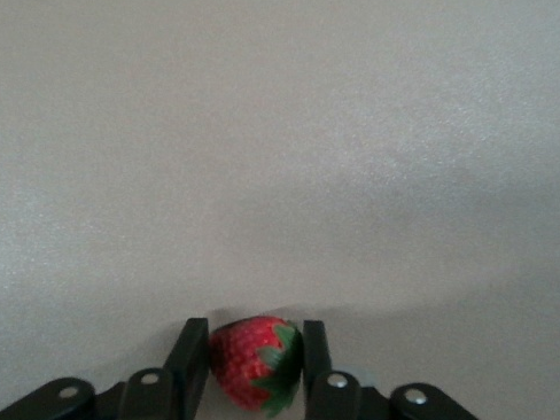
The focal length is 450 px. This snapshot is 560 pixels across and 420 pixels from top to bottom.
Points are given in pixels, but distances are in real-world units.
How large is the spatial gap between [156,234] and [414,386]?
4.06 inches

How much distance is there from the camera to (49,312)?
162 millimetres

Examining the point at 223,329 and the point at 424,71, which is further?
the point at 424,71

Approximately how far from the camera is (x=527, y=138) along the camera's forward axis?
7.40 inches

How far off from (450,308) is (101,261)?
0.448 feet

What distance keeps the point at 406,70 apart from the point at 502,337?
4.59 inches

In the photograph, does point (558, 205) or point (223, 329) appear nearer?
point (223, 329)

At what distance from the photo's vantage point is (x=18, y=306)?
16.0 cm

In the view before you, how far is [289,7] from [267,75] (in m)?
0.03

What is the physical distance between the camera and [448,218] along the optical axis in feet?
0.59

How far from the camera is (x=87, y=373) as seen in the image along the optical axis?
162 mm

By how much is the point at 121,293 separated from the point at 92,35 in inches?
3.92

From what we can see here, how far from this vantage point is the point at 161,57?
0.17 meters

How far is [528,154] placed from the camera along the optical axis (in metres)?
0.19

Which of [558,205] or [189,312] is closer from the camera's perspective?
[189,312]

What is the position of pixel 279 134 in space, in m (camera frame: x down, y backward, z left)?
(-0.030, -0.176, 0.000)

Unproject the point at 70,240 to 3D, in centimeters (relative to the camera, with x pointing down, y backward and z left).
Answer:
(1.1, -16.4, 7.7)

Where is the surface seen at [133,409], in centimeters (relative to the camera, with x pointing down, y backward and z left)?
(4.6, -10.3, 3.4)

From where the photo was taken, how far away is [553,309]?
0.18m

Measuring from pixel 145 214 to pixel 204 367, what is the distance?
0.06 metres

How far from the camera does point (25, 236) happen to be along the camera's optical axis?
16.2 cm
